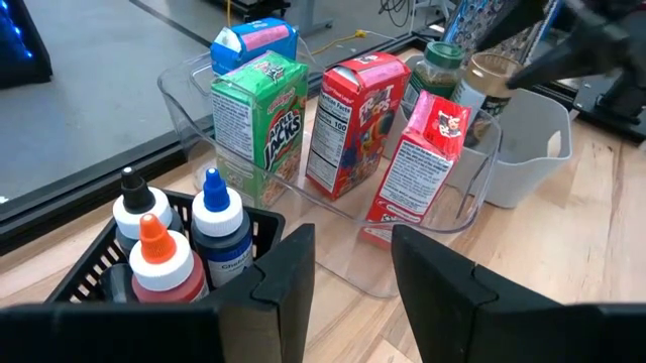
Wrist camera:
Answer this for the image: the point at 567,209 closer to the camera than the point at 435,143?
Nope
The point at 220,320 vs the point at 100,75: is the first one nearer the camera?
Yep
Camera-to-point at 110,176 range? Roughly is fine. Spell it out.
Twenty-nine centimetres
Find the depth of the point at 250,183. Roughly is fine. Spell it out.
Twenty-five centimetres
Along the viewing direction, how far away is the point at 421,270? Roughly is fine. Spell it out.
Eight centimetres
